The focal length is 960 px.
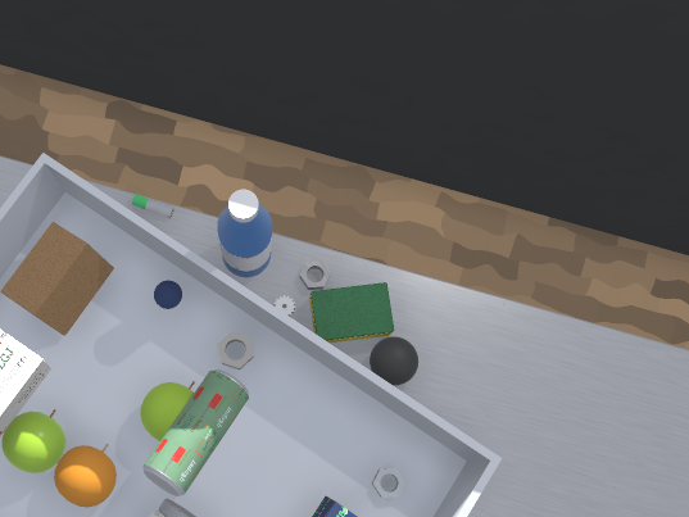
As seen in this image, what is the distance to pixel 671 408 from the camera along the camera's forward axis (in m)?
1.175

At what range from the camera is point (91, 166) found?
6.110 ft

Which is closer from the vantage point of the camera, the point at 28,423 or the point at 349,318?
the point at 28,423

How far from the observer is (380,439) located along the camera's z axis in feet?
3.721

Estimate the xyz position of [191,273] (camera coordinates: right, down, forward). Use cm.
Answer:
(-18.2, 1.8, 113.3)

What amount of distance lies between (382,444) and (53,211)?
0.488m

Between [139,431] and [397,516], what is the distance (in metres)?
0.314

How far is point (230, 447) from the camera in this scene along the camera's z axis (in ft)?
3.664

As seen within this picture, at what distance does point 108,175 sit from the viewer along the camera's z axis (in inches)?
73.28

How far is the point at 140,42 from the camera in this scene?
5.241 ft

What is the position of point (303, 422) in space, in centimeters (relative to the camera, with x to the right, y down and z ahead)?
(-4.9, 19.3, 113.0)

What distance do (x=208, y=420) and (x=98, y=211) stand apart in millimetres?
301

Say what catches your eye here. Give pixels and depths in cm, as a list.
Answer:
- bottle (245, 235): 99.9 cm
- nut (398, 485): 110.8 cm

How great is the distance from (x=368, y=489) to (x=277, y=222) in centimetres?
83.8

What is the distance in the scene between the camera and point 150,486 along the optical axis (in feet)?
3.607

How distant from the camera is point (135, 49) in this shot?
1630 mm
